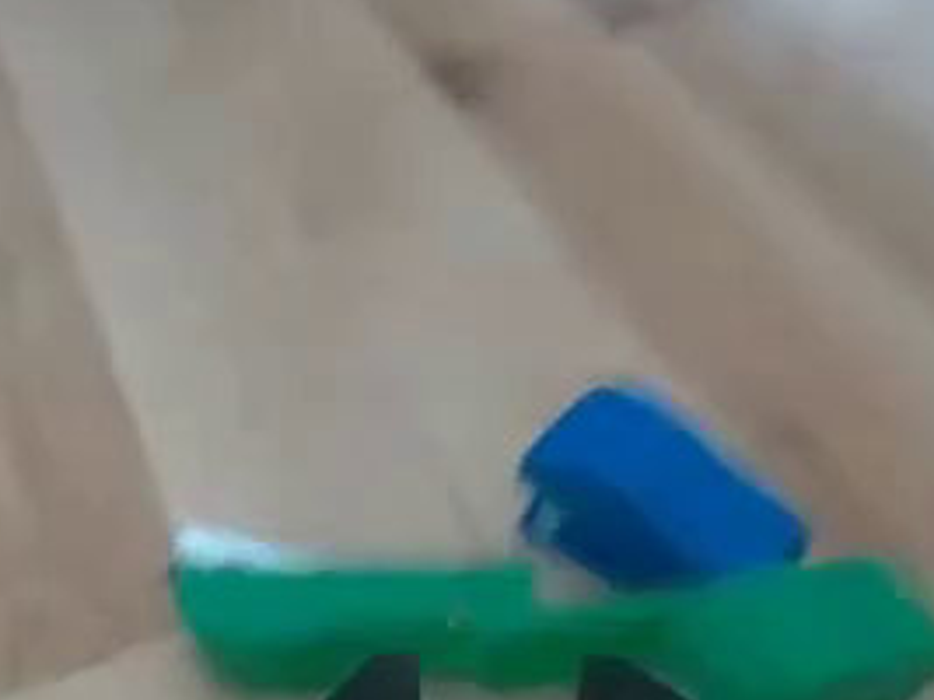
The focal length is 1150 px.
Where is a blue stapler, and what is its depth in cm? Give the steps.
Location: (652, 512)
Edges: (599, 576), (713, 448)
Size in the image = √((713 − 599)² + (576 − 448)²) = 171 px
Real size ≈ 2.4 cm
Depth = focal length × real size ÷ size in the image = 1150 × 2.4 ÷ 171 = 16.1 cm
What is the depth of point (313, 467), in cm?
18.8
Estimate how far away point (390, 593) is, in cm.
15.1
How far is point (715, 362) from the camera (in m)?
0.195
